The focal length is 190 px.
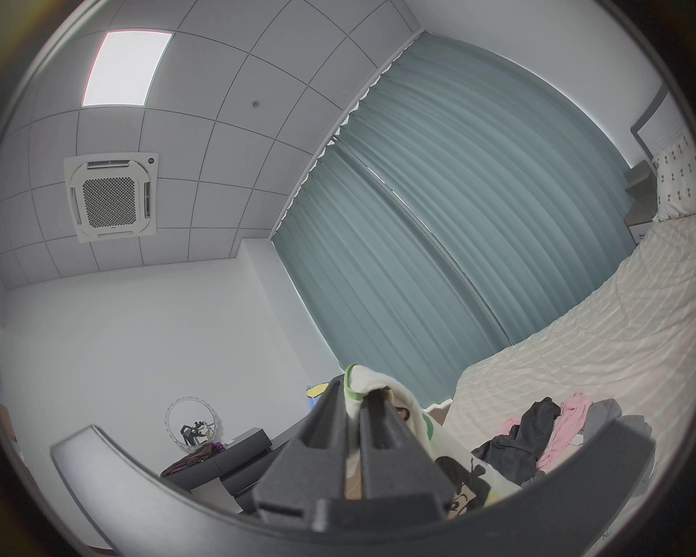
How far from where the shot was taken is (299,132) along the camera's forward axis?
1585 mm

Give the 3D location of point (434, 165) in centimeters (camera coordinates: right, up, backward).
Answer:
(67.5, 88.6, -126.3)

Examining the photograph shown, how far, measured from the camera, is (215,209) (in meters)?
1.74

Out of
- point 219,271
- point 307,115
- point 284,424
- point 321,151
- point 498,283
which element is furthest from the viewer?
point 219,271

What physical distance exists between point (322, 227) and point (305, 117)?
1.18 metres

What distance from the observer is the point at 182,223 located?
62.04 inches

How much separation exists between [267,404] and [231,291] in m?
1.47

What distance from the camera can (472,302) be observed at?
123.3 cm

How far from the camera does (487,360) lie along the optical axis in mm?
966

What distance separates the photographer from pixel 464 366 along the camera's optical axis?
130.4cm

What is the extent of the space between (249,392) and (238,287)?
1357 millimetres

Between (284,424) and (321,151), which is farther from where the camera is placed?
(321,151)

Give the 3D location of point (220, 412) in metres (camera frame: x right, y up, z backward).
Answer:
(-1.243, -1.303, -1.348)

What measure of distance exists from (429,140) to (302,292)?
84.44 inches

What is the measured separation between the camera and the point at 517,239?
3.274 feet

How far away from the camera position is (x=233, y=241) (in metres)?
2.30

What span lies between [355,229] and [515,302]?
4.891 feet

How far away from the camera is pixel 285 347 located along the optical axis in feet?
6.47

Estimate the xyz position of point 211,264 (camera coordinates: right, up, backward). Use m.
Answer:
(-1.911, 0.199, -2.252)

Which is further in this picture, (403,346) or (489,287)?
(403,346)

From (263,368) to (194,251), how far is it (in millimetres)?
1716

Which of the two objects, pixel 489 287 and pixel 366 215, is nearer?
pixel 489 287

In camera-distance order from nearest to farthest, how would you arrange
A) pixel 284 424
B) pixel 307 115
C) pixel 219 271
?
pixel 307 115 → pixel 284 424 → pixel 219 271
